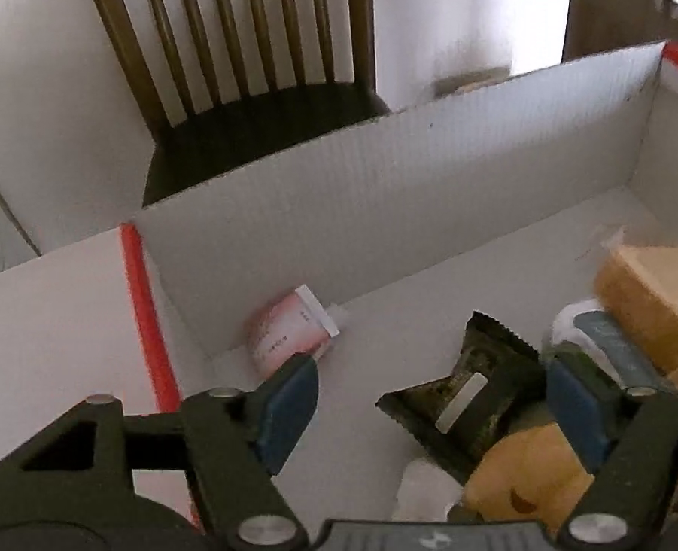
From the camera, how far is the dark green wrapper? Round it. 22 centimeters.
The wooden chair at pixel (x=244, y=13) vs the surface at (x=402, y=318): how much deeper into the scene is the first? Round it. 60 centimeters.
Let me check the distance from the grey-blue tube at pixel (x=612, y=338) to the surface at (x=387, y=364). Round it. 11 centimeters.
depth from camera for the surface at (x=421, y=292)
Round it. 30 centimeters.
What's the camera's distance to the pink packet? Round it. 26 centimeters.
